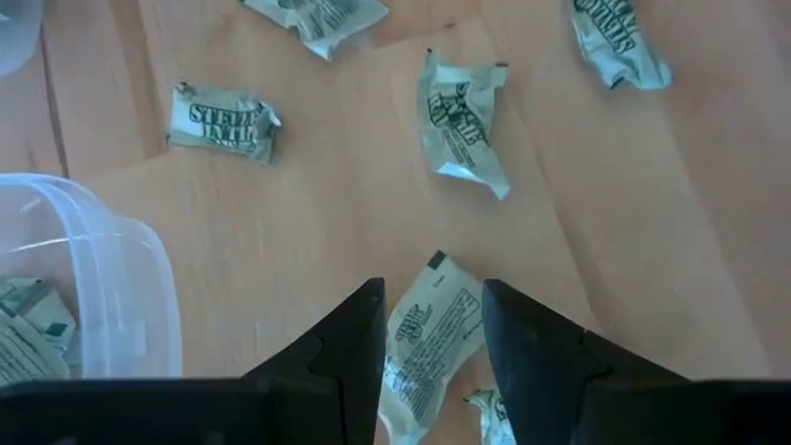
1. Is the direct distance between the larger container at [76, 229] and the gripper's fingertips over 140 mm?
(a) Yes
(b) No
b
2. In which horizontal direction in the image should the gripper be moved to increase its clearance from the green wrapper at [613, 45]?
(a) right
(b) left
b
3. Which way across the photo must the larger container at [76, 229] be dragged so that it reaches the flatter packet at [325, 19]? Pick right or left.
(a) left
(b) right
b
4. The green wrapper won't move. To reach it, does the larger container at [76, 229] go up or down in the image?
(a) up
(b) down
a
5. in the photo, does the larger container at [76, 229] have to go down or up to get to the flatter packet?
(a) down
(b) up
b
6. If the gripper moves 31 mm forward, will its fingertips overshoot the flatter packet?
(a) No
(b) Yes
a
